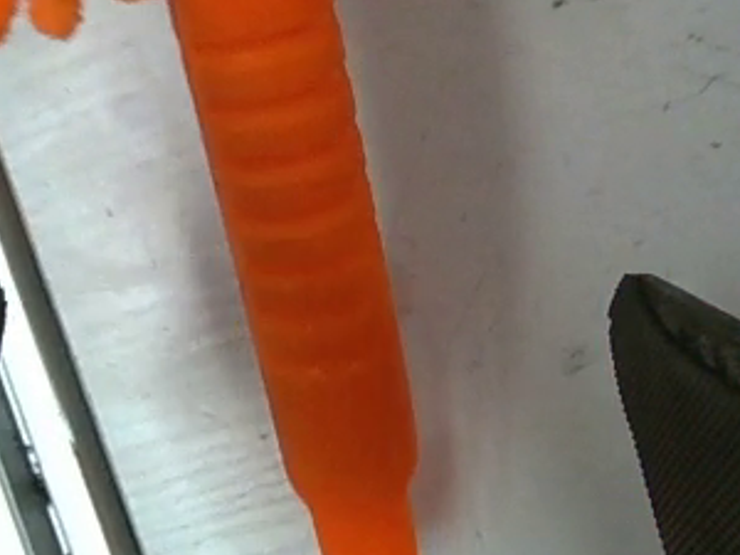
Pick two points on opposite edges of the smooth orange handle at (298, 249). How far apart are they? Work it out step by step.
True size ~ 2.3 cm
Edge pixels: (236, 261), (379, 234)
Size in pixels = sqrt((379 - 236)**2 + (261 - 234)**2) = 146 px
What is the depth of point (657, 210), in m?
0.20
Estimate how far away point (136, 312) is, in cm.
21.2
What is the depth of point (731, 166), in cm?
19.8
